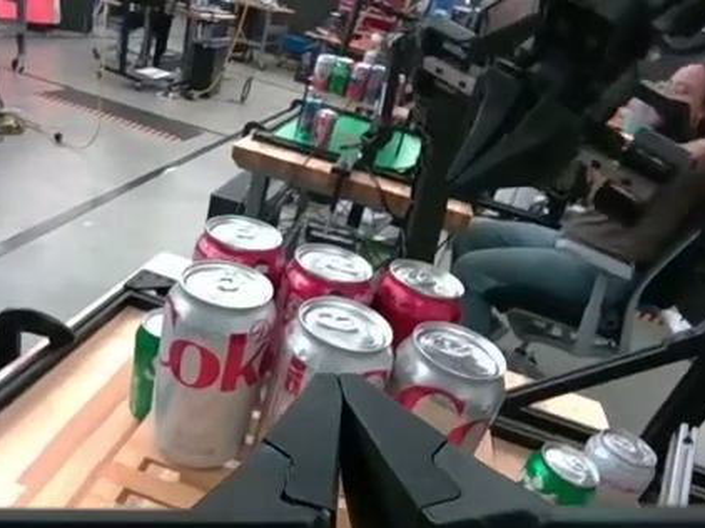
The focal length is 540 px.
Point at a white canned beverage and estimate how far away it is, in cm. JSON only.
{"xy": [218, 303], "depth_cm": 29.1}
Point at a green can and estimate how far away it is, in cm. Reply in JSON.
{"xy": [560, 477], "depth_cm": 50.1}
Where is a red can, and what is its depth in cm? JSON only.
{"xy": [418, 293], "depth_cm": 35.8}
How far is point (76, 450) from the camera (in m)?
0.544
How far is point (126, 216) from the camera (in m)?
3.011
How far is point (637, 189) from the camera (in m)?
0.325
